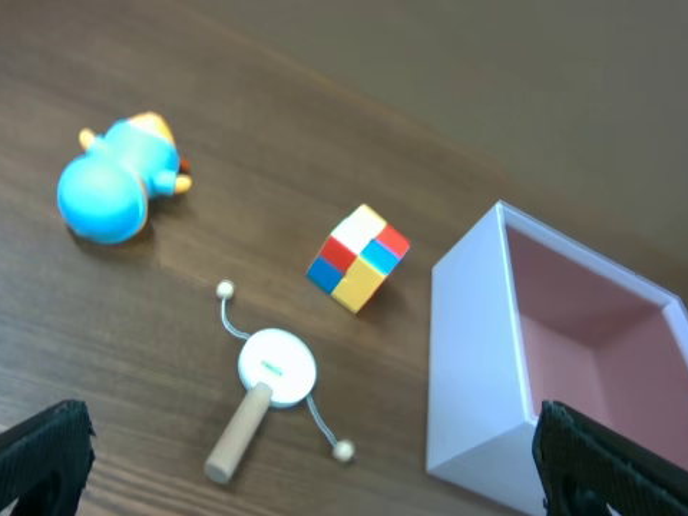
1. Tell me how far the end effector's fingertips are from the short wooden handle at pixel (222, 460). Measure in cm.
16.1 cm
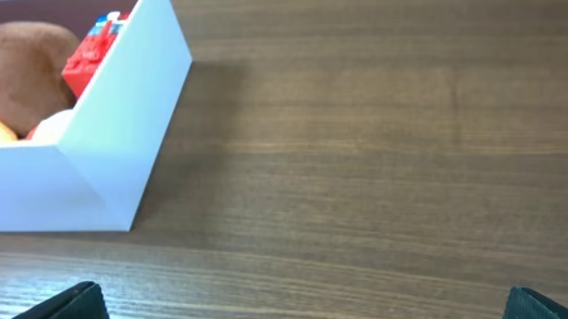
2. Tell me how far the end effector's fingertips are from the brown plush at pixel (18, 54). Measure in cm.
30.3 cm
